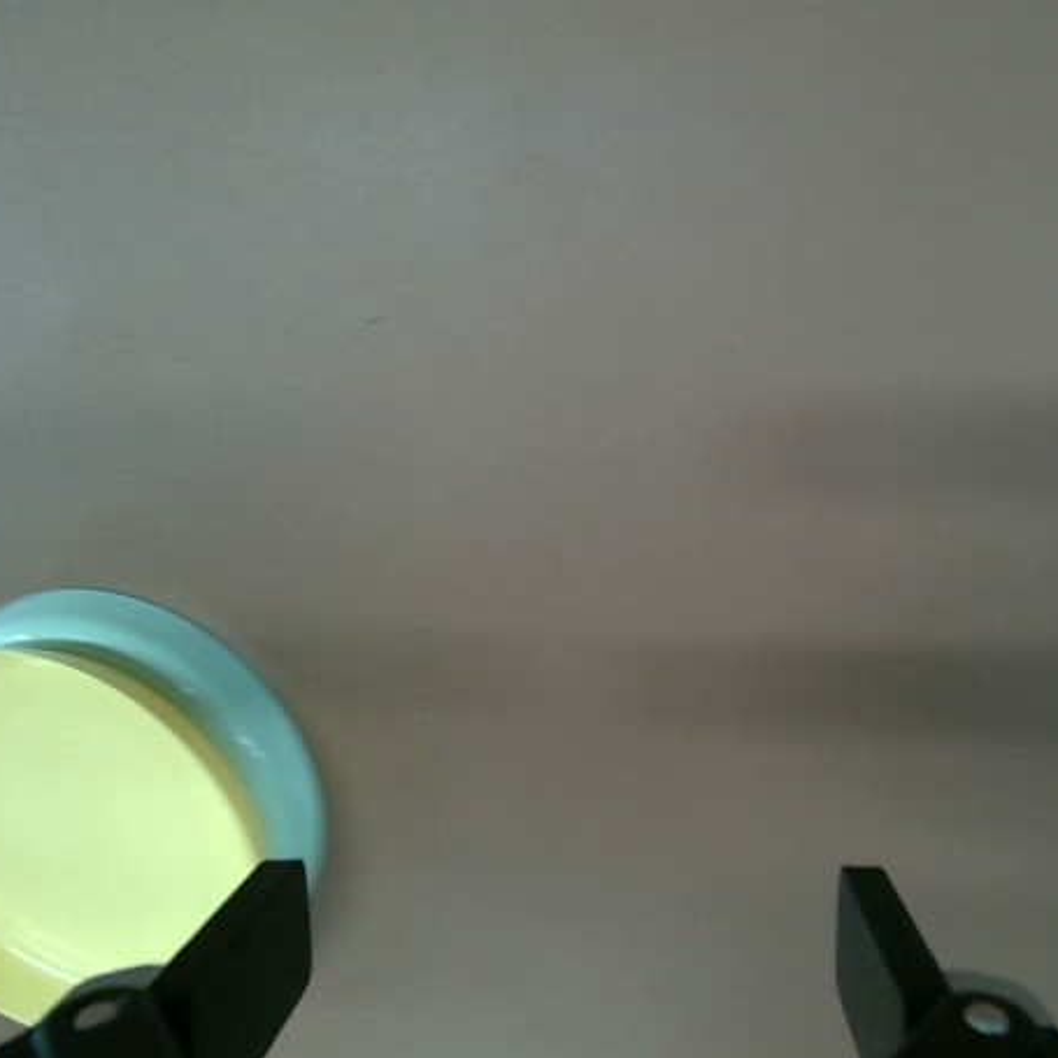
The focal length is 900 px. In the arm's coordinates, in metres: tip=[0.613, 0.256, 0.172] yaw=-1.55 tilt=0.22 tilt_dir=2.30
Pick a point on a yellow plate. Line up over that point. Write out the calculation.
Yellow plate: pixel (70, 824)
Where the gripper would land: (687, 605)
Gap right in the picture ≈ -0.255 m
Gap up in the picture ≈ -0.097 m
Picture right, in the arm's axes = (cos(yaw), sin(yaw)) = (cos(-1.55), sin(-1.55)) = (0.021, -1.000)
Picture up, in the arm's axes = (-sin(yaw), cos(yaw)) = (1.000, 0.021)
Move = gap right * picture right + gap up * picture up = -0.255 * (0.021, -1.000) + (-0.097) * (1.000, 0.021) = (-0.102, 0.253) m
Goal = tip + move = (0.613, 0.256) + (-0.102, 0.253) = (0.511, 0.509) m
Length of the move = sqrt((-0.102)^2 + 0.253^2) = 0.273 m
Lined up before moving (within 0.02 m)? 0.273 >= 0.02, so no
